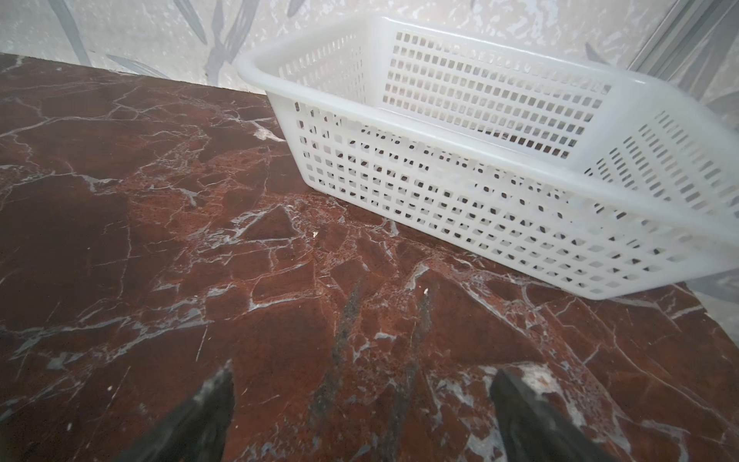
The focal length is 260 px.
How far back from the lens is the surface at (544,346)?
18.4 centimetres
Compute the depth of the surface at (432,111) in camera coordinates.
36.1 centimetres
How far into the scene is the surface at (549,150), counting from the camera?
33.8 centimetres
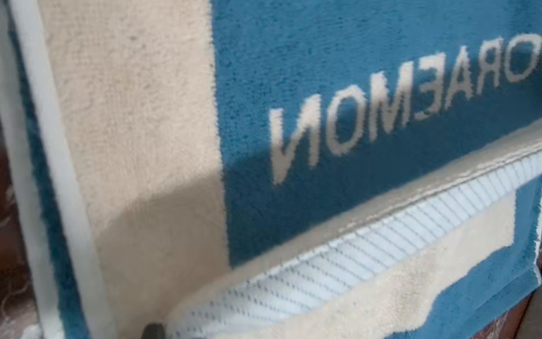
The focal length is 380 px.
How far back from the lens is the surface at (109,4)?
8.5 centimetres
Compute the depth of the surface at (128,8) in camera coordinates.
8.7 centimetres
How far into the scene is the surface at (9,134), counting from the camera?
8.1 centimetres
